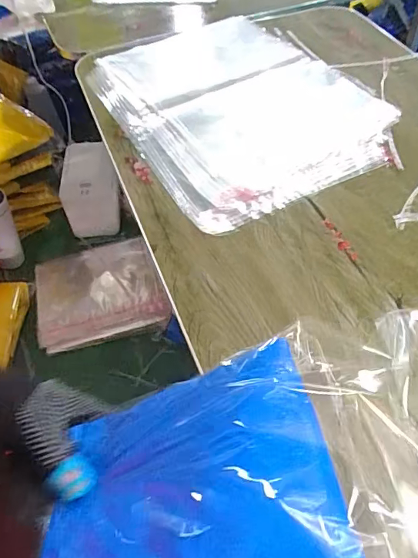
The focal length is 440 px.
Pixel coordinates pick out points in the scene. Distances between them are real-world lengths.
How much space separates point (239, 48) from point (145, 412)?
734 mm

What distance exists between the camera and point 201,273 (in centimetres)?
49.6

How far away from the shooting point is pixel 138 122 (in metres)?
0.655

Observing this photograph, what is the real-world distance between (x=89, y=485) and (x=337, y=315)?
0.951ft

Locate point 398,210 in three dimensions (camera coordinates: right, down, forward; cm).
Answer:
(24.3, -8.7, 54.0)

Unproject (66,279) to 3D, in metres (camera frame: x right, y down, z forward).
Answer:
(-0.330, -0.001, 1.040)

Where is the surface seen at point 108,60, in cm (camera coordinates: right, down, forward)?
(-17.7, -38.4, 75.5)

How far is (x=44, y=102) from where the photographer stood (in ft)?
3.715

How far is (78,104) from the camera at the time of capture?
1.179m

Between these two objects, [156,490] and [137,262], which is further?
[137,262]

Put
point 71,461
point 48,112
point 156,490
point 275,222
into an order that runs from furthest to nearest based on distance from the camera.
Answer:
point 48,112
point 275,222
point 71,461
point 156,490

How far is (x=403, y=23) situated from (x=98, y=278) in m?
1.278

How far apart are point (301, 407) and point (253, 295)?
0.666 feet

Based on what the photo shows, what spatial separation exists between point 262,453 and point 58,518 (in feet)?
0.427

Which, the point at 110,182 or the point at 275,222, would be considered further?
the point at 110,182

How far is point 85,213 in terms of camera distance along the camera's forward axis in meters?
1.072

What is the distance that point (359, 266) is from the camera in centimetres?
50.2

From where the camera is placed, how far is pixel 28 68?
109.2 cm

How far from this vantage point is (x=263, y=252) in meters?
0.516

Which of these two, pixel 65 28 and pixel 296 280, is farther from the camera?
pixel 65 28

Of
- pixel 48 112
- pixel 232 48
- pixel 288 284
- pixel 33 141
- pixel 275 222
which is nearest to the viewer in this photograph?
pixel 288 284

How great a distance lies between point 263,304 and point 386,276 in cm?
15.0

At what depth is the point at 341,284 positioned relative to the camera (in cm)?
48.4
